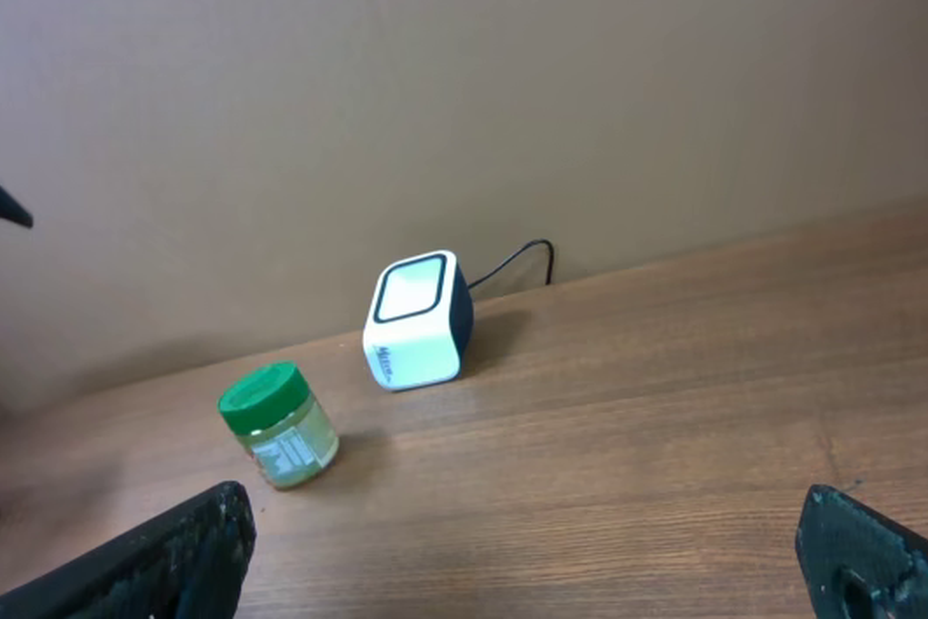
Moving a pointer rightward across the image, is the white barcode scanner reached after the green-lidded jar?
yes
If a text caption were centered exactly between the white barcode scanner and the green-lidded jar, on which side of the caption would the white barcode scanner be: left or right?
right
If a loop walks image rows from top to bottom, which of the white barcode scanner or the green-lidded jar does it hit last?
the green-lidded jar
